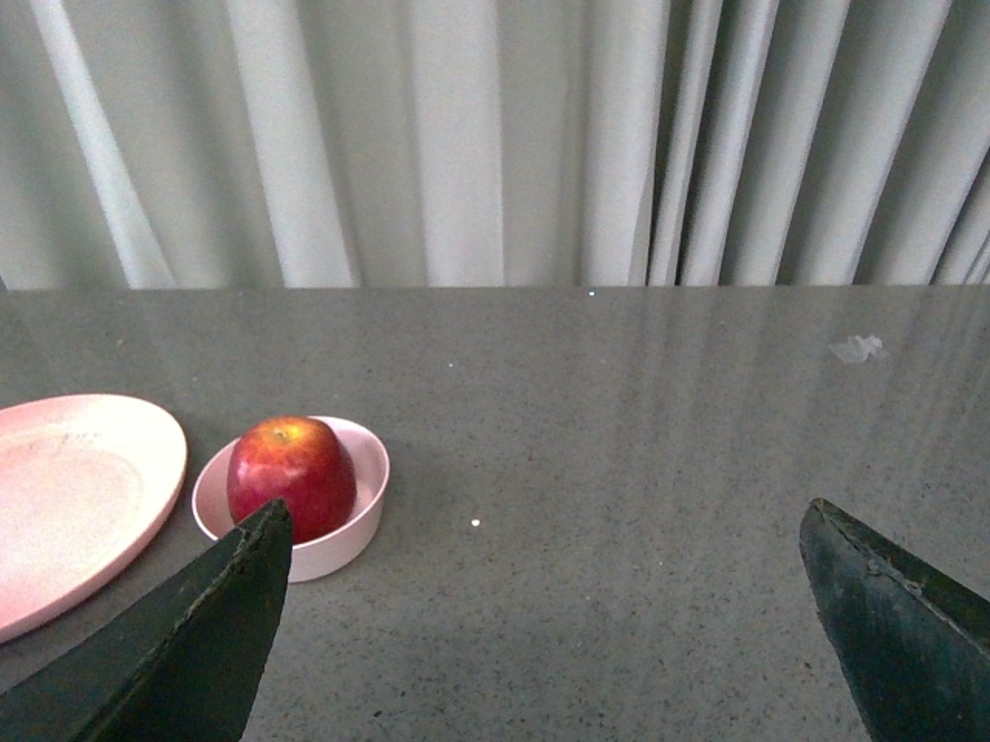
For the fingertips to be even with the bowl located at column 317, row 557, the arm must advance 18.5 centimetres.
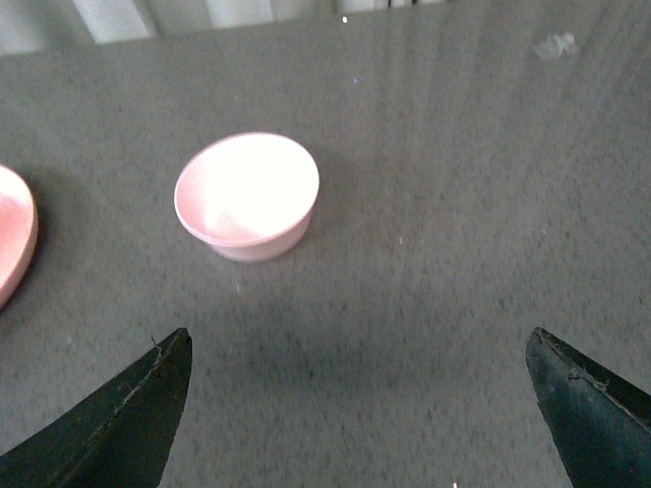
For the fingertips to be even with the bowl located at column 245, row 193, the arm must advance 28.8 centimetres.
